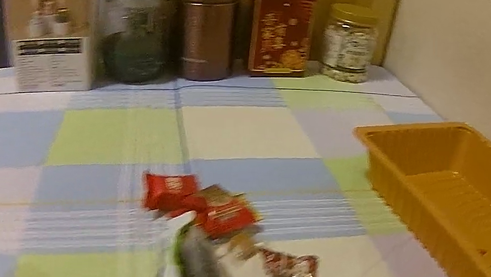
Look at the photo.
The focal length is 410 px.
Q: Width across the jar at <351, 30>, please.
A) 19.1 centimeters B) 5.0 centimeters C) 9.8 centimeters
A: C) 9.8 centimeters
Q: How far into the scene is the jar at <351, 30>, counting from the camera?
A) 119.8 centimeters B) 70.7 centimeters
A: B) 70.7 centimeters
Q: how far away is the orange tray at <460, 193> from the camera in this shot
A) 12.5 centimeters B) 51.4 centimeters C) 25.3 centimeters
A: B) 51.4 centimeters
